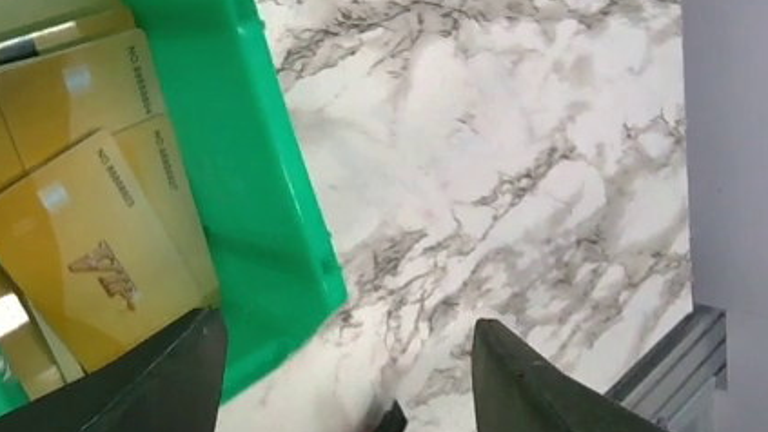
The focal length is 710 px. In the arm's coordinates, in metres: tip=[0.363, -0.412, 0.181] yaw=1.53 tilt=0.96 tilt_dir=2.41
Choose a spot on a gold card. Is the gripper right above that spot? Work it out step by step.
Gold card: at (62, 97)
Going straight down, the gripper lands at: (87, 245)
Error right in the picture ≈ -0.007 m
Error up in the picture ≈ 0.052 m
Picture right, in the arm's axes = (cos(yaw), sin(yaw)) = (cos(1.53), sin(1.53)) = (0.041, 0.999)
Picture up, in the arm's axes = (-sin(yaw), cos(yaw)) = (-0.999, 0.041)
Move = error right * picture right + error up * picture up = -0.007 * (0.041, 0.999) + 0.052 * (-0.999, 0.041) = (-0.052, -0.005) m
Goal = tip + move = (0.363, -0.412) + (-0.052, -0.005) = (0.311, -0.417) m
Length of the move = sqrt((-0.052)^2 + (-0.005)^2) = 0.052 m
Lined up (within 0.02 m)? 0.052 >= 0.02, so no
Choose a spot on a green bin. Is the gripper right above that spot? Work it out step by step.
Green bin: at (280, 284)
Going straight down, the gripper lands at: (87, 245)
Error right in the picture ≈ 0.058 m
Error up in the picture ≈ -0.017 m
Picture right, in the arm's axes = (cos(yaw), sin(yaw)) = (cos(1.53), sin(1.53)) = (0.041, 0.999)
Picture up, in the arm's axes = (-sin(yaw), cos(yaw)) = (-0.999, 0.041)
Move = error right * picture right + error up * picture up = 0.058 * (0.041, 0.999) + (-0.017) * (-0.999, 0.041) = (0.019, 0.057) m
Goal = tip + move = (0.363, -0.412) + (0.019, 0.057) = (0.382, -0.355) m
Length of the move = sqrt(0.019^2 + 0.057^2) = 0.060 m
Lined up (within 0.02 m)? 0.060 >= 0.02, so no
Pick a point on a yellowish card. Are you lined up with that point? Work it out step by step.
Yellowish card: at (73, 233)
Going straight down, the gripper lands at: (87, 245)
Error right in the picture ≈ -0.005 m
Error up in the picture ≈ 0.006 m
Picture right, in the arm's axes = (cos(yaw), sin(yaw)) = (cos(1.53), sin(1.53)) = (0.041, 0.999)
Picture up, in the arm's axes = (-sin(yaw), cos(yaw)) = (-0.999, 0.041)
Move = error right * picture right + error up * picture up = -0.005 * (0.041, 0.999) + 0.006 * (-0.999, 0.041) = (-0.006, -0.005) m
Goal = tip + move = (0.363, -0.412) + (-0.006, -0.005) = (0.357, -0.417) m
Length of the move = sqrt((-0.006)^2 + (-0.005)^2) = 0.008 m
Lined up (within 0.02 m)? 0.008 < 0.02, so yes
